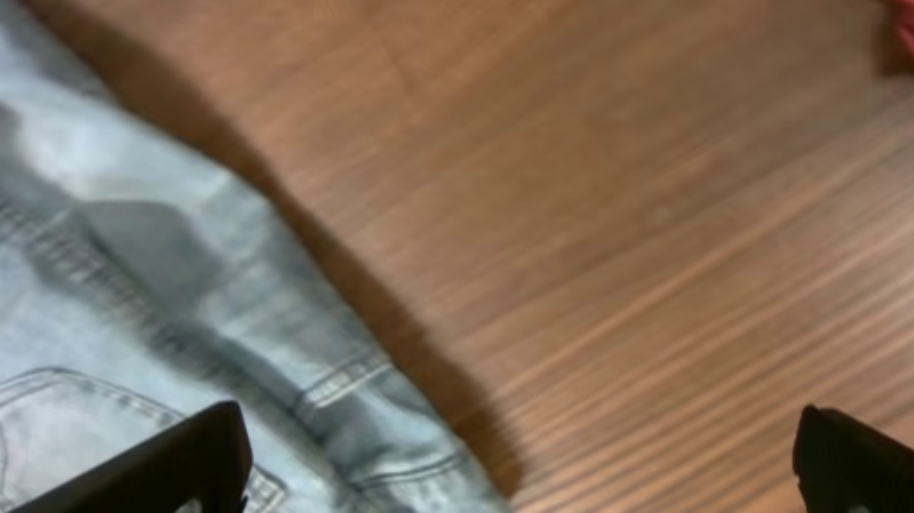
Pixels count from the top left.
How far across, left or right, is the denim at (161,309) from the jaws, in mm? Use signs: + is right. -162
how far is the denim at (161,309) in front of gripper along the direction its pointing
(Unit: mm) 134
